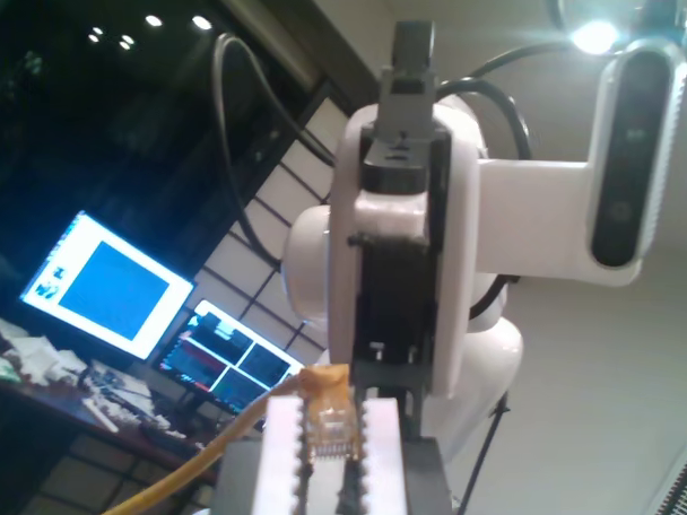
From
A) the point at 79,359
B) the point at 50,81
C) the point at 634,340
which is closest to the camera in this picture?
the point at 79,359

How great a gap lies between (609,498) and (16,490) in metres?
2.028

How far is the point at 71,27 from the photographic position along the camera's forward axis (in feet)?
7.913

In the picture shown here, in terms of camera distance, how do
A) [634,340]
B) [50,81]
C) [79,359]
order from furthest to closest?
1. [634,340]
2. [50,81]
3. [79,359]

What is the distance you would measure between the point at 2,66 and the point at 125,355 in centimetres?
104.5

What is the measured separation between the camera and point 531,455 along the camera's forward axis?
2.719m

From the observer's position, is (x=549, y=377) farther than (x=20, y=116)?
Yes

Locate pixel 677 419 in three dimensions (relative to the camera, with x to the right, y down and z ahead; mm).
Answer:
(1194, 580, 2481)

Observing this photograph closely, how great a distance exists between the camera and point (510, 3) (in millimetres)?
2248

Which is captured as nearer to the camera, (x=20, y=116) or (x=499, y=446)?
(x=20, y=116)

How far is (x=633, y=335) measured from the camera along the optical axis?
108.77 inches

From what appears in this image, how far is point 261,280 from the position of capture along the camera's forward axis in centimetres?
273.6

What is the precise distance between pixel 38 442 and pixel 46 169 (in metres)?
0.917

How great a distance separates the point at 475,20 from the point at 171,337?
1.516 metres

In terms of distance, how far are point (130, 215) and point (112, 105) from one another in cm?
39.6

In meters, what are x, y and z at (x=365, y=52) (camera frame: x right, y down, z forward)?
(0.084, -0.782, 2.642)

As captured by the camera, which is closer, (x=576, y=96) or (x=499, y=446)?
(x=576, y=96)

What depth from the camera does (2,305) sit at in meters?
2.230

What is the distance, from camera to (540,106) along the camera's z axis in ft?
8.459

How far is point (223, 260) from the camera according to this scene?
2646 mm

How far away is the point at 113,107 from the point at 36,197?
1.368ft

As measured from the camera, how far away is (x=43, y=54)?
93.64 inches

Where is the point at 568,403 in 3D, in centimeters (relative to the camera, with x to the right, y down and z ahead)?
(89.6, 58.2, 275.3)
